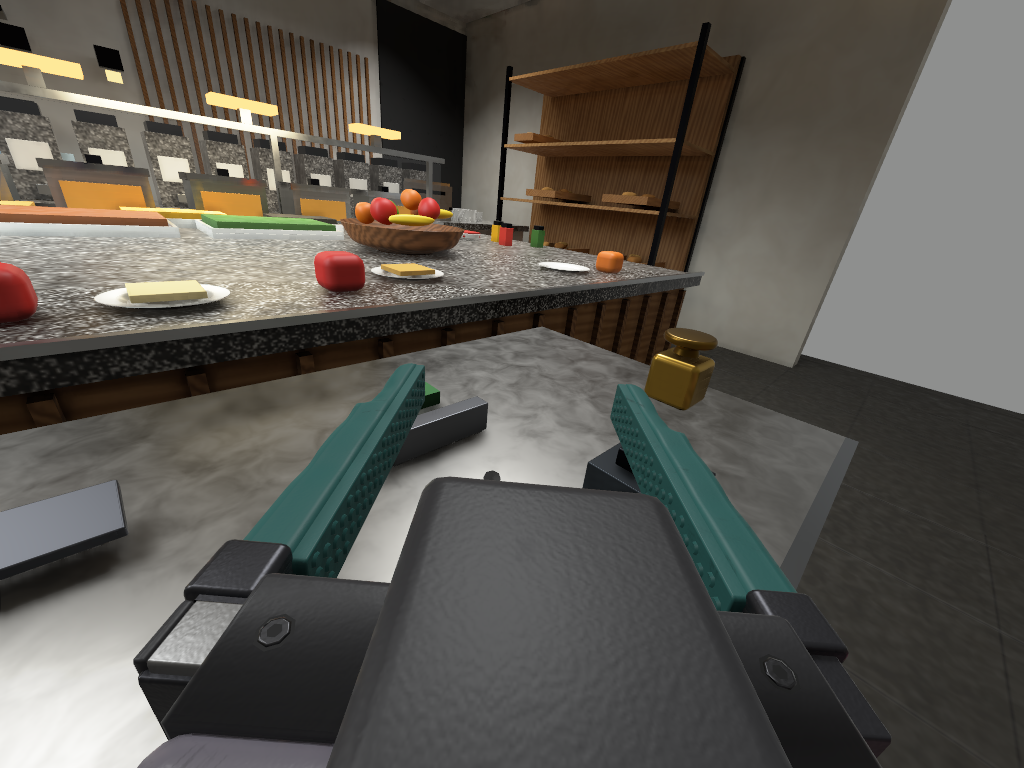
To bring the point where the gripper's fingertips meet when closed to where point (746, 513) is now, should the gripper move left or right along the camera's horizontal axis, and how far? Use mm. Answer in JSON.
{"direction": "right", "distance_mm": 307}

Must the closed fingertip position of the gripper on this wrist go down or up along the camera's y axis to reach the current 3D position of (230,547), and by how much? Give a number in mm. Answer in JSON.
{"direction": "down", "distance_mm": 26}

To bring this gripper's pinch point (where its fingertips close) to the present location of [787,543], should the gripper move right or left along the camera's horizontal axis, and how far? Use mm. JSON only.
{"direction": "right", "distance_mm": 331}

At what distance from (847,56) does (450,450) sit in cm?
452.2

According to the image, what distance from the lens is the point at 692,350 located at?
427mm

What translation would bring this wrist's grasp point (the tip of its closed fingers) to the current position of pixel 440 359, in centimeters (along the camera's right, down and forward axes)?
(-16.9, -6.0, 73.9)

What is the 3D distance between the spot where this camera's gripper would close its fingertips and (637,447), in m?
0.056

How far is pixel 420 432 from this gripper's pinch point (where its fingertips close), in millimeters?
409

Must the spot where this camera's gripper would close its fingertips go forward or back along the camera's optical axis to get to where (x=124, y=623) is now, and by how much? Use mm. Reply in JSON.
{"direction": "forward", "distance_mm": 154}

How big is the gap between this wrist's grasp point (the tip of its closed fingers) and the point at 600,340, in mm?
1794

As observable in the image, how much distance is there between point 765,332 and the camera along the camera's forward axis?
388.1 centimetres

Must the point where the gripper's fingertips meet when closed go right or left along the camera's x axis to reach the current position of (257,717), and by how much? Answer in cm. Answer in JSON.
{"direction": "left", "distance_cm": 3.1}

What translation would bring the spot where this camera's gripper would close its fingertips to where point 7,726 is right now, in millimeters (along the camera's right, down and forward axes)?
(-336, 223, 90)

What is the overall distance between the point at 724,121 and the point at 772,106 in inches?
14.73

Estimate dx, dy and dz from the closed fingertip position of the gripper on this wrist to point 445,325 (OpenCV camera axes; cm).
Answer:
(-19.8, -17.4, 97.5)

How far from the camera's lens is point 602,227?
4748 mm

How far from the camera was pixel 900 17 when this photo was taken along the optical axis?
9.252 feet

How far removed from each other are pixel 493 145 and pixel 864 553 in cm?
626.9

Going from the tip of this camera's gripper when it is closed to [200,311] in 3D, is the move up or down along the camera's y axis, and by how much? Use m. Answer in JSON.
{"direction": "up", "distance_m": 0.165}

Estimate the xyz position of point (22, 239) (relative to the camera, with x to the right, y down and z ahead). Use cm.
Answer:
(-177.9, -52.5, 142.3)
